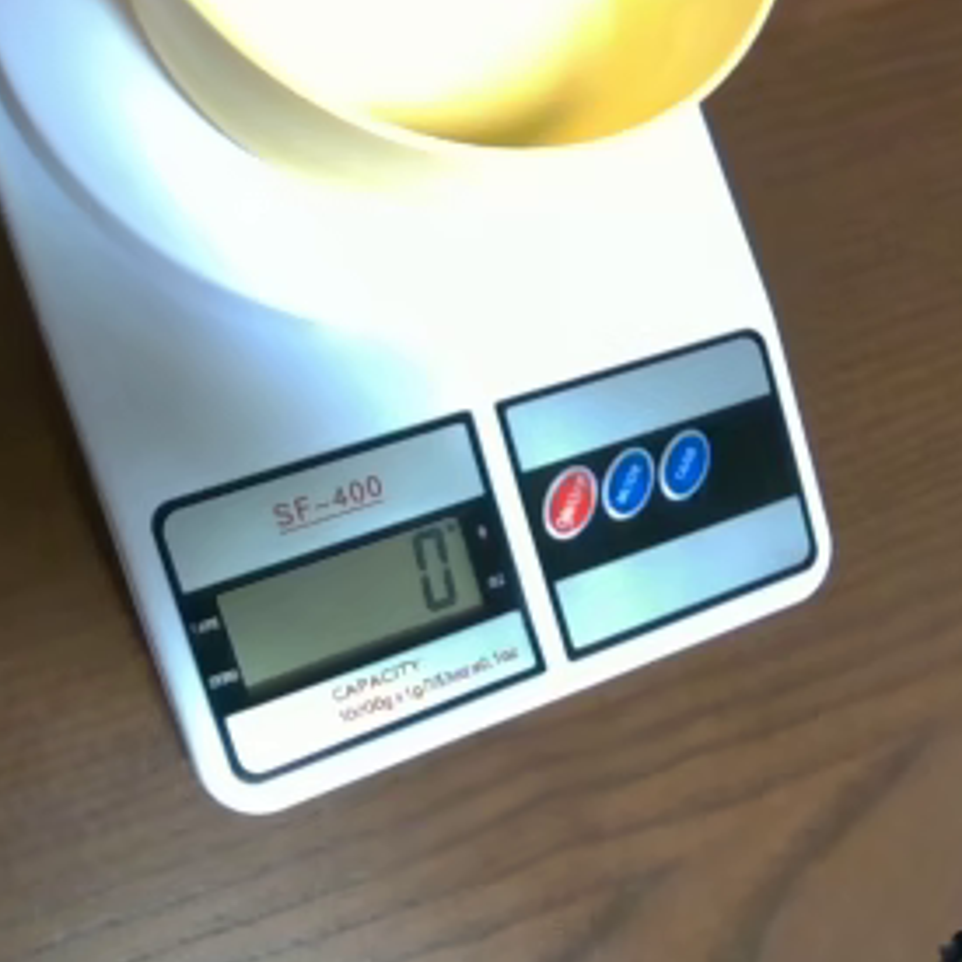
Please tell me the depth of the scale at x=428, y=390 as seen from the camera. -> 23 centimetres
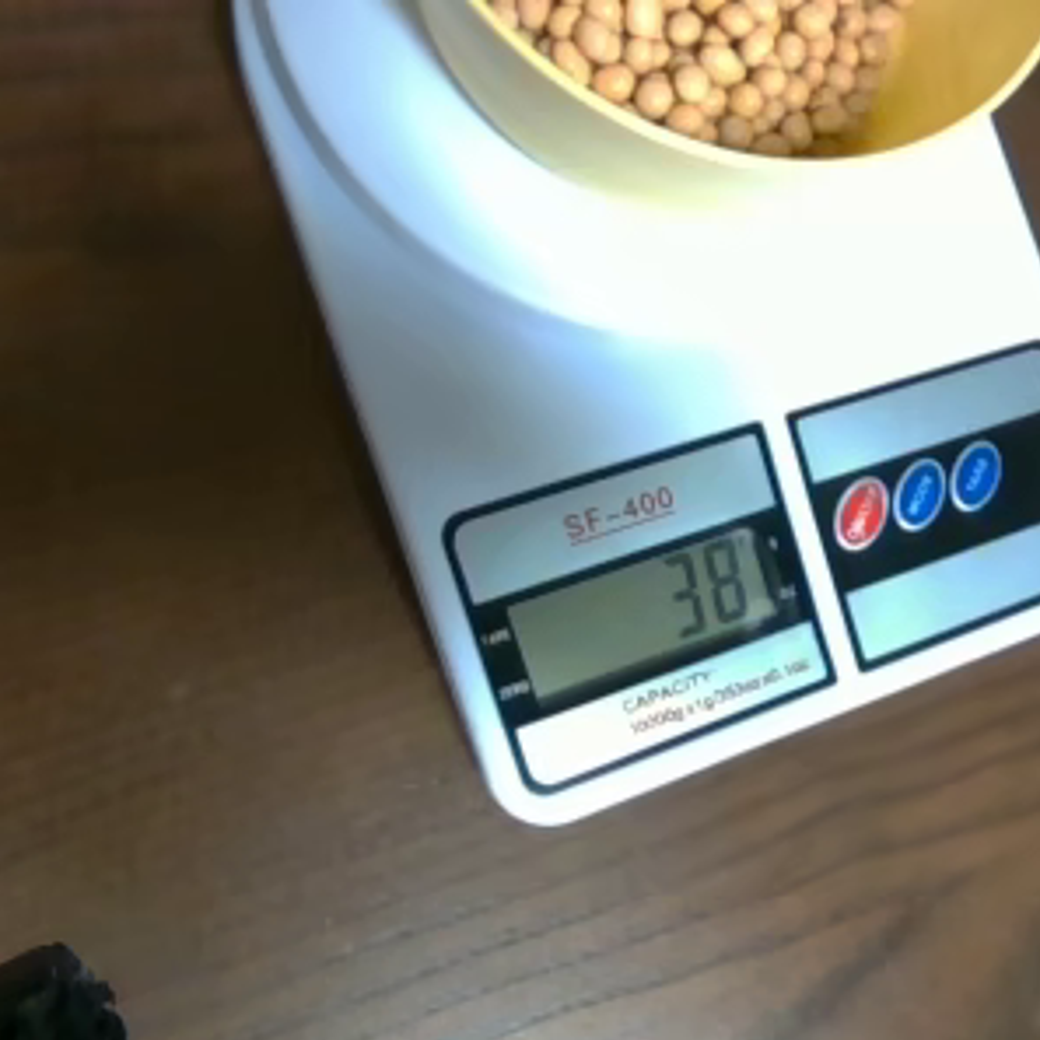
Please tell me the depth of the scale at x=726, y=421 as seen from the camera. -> 23 centimetres
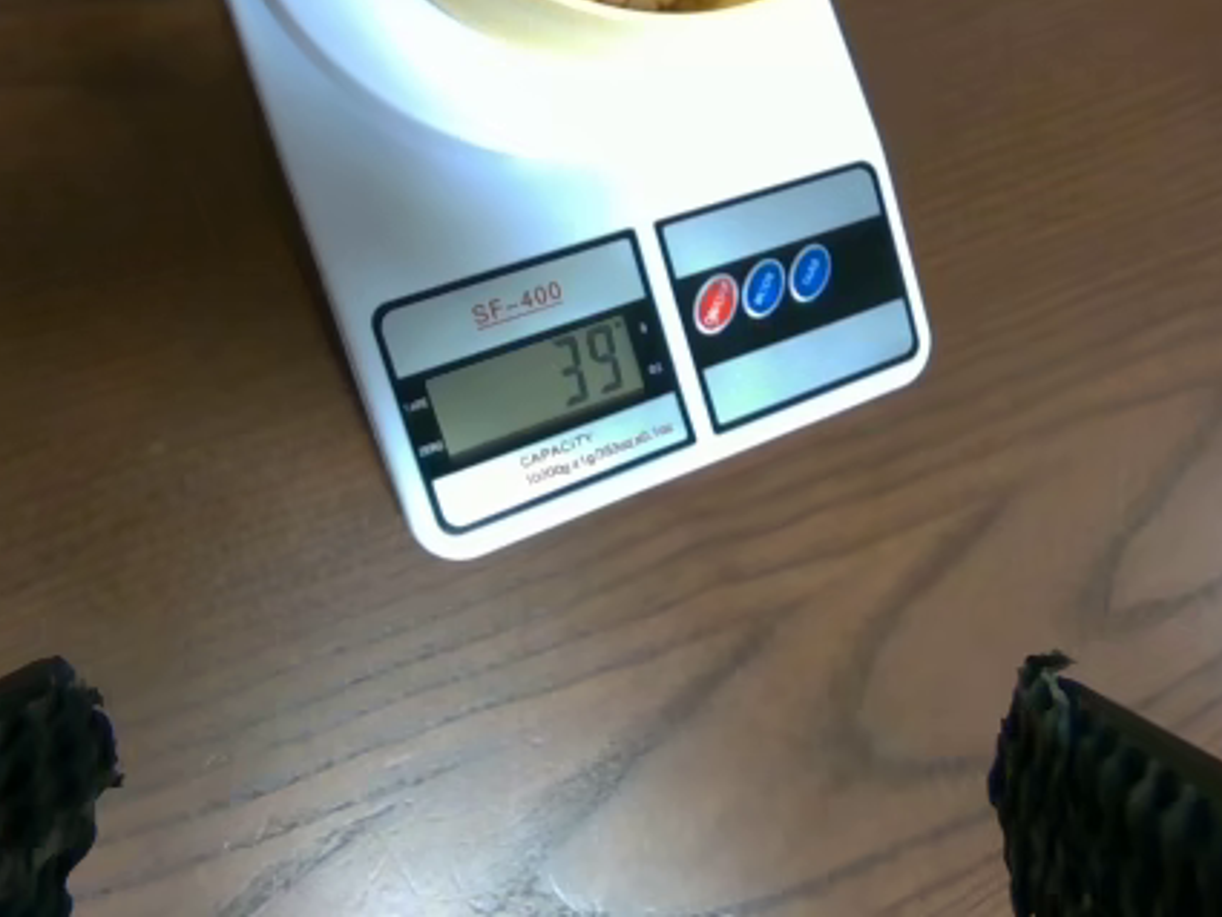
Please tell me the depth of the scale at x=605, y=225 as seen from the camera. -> 23 centimetres
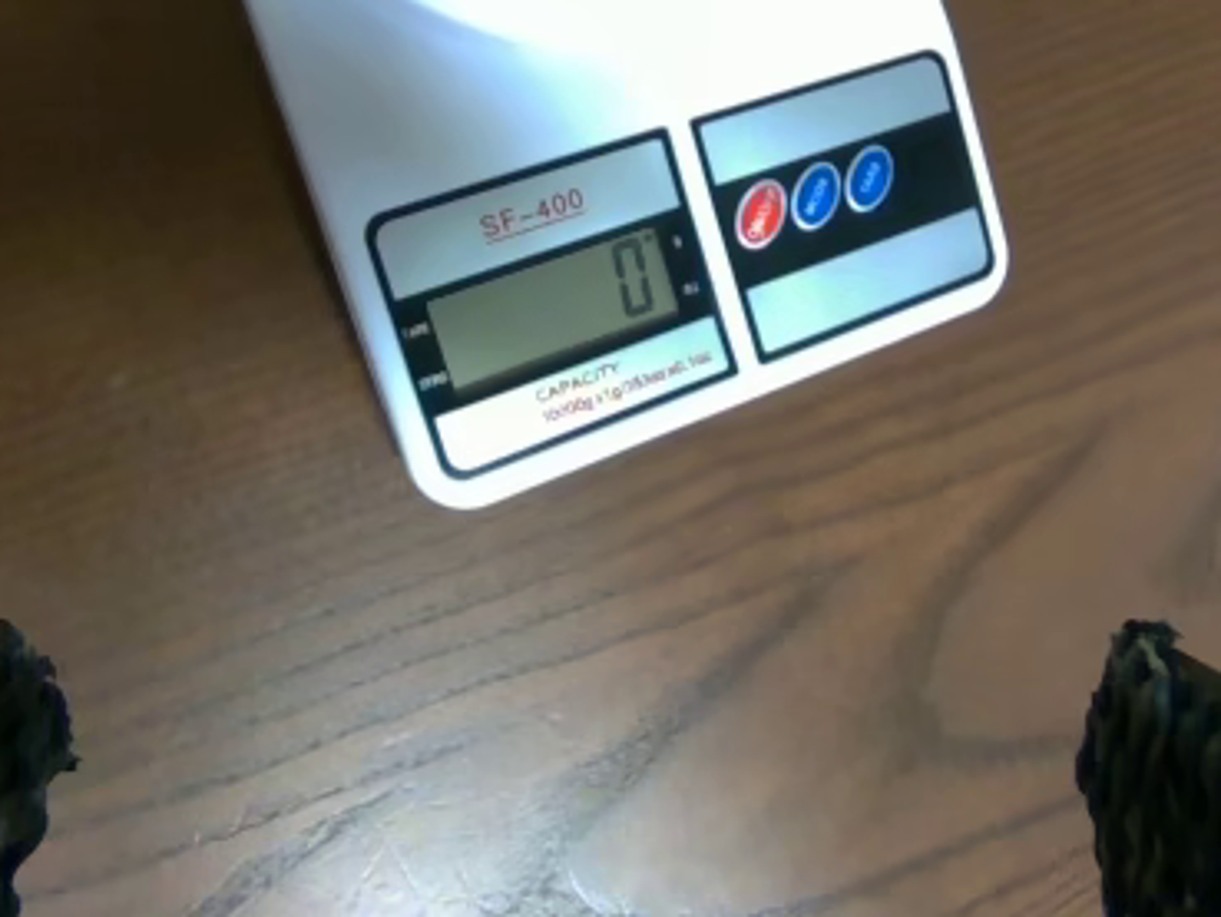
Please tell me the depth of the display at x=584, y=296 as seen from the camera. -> 22 centimetres
